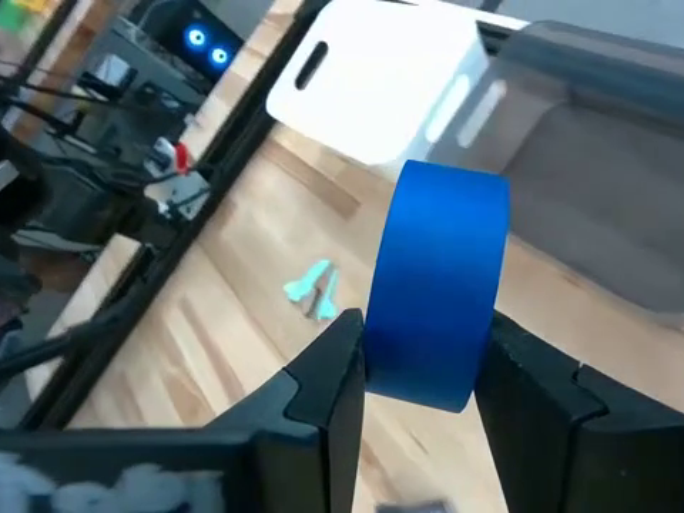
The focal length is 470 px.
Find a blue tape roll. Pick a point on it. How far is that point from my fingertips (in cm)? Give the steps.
Where the fingertips would meet: at (428, 334), depth ≈ 10.9 cm
Blue tape roll: at (446, 227), depth ≈ 9.5 cm
Ahead = object depth - fingertip depth = 9.5 - 10.9 = -1.4 cm
Right of the fingertips ≈ 0.2 cm
Down from the fingertips ≈ -2.4 cm
Total distance = √(ahead² + right² + down²) = √((-1.4)² + 0.2² + (-2.4)²) = 2.8 cm
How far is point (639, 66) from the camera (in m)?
0.305
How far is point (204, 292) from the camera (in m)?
0.553
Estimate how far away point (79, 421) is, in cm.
60.8
